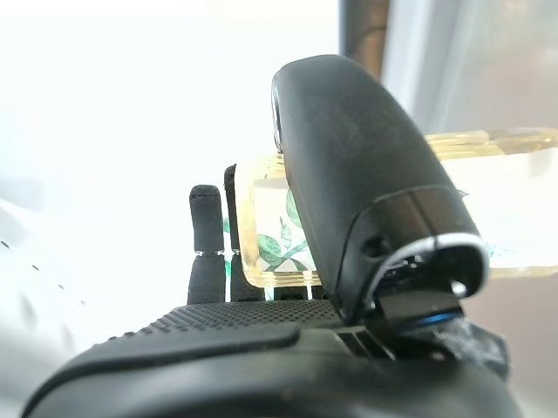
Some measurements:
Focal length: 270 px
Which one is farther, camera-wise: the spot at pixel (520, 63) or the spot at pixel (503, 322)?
The spot at pixel (503, 322)
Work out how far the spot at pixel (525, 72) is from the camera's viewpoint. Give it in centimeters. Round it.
22 cm
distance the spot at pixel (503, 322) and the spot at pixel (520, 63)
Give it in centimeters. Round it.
42 cm
